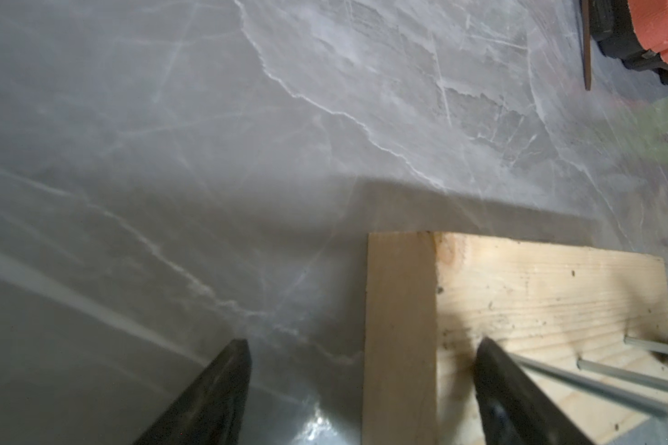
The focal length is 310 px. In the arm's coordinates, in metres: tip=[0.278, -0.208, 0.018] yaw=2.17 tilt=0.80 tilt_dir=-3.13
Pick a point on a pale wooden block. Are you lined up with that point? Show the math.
Pale wooden block: at (558, 300)
Going straight down, the gripper lands at: (327, 339)
Error right in the picture ≈ 0.087 m
Error up in the picture ≈ 0.011 m
Picture right, in the arm's axes = (cos(yaw), sin(yaw)) = (cos(2.17), sin(2.17)) = (-0.564, 0.826)
Picture up, in the arm's axes = (-sin(yaw), cos(yaw)) = (-0.826, -0.564)
Move = error right × picture right + error up × picture up = 0.087 × (-0.564, 0.826) + 0.011 × (-0.826, -0.564) = (-0.058, 0.066) m
Target = tip + move = (0.278, -0.208) + (-0.058, 0.066) = (0.220, -0.142) m
Length of the move = √((-0.058)² + 0.066²) = 0.088 m
Lined up (within 0.02 m)? 0.088 ≥ 0.02, so no
